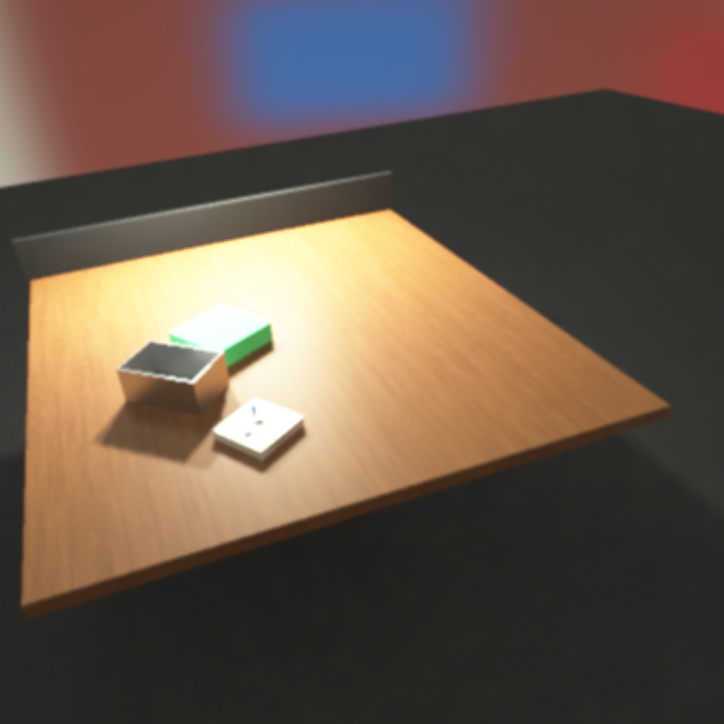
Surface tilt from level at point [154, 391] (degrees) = 90°
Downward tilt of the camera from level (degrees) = 32°
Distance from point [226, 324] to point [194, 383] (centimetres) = 27.3 cm
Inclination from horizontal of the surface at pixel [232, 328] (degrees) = 0°
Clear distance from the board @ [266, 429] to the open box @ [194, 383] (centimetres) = 7.2 cm
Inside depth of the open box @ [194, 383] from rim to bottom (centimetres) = 7.0 cm
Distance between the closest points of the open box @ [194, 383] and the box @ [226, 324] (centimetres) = 3.4 cm
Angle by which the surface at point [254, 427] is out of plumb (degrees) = 89°
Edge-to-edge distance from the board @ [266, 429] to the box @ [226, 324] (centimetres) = 15.7 cm
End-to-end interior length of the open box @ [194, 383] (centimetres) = 16.4 cm
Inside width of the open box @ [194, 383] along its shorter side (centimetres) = 10.7 cm
